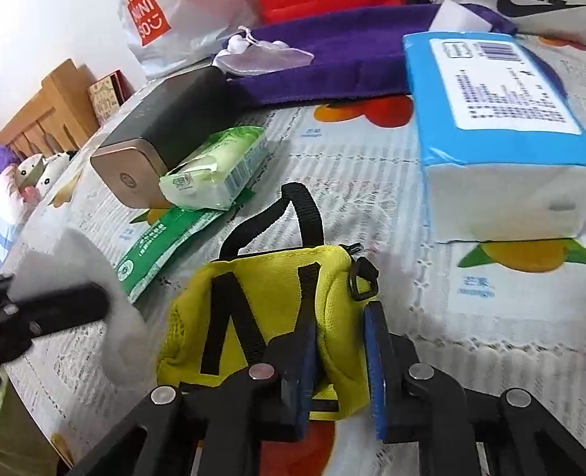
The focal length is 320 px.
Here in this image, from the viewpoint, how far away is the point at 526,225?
4.84 inches

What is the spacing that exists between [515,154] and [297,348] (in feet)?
0.354

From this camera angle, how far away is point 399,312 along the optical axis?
134mm

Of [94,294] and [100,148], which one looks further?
[100,148]

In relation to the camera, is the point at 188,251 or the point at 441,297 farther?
the point at 188,251

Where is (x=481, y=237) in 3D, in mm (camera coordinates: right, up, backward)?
(92, 0, -137)

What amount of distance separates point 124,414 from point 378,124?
0.846ft

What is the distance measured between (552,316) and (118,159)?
0.285 metres

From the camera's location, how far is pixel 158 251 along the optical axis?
201 mm

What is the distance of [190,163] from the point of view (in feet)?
0.665

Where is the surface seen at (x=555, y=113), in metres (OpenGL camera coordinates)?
(0.121, 0.059, -0.104)

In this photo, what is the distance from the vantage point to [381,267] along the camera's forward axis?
152 mm

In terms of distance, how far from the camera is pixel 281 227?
0.620 feet

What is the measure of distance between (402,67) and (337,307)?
206mm

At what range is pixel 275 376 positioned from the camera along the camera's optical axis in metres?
0.078

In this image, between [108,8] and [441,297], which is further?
[108,8]

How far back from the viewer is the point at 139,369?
0.433 ft

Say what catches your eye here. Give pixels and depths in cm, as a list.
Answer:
- fruit-print tablecloth (568, 343): 9.4 cm
- small yellow pouch (262, 317): 13.7 cm
- blue tissue pack (496, 125): 10.9 cm
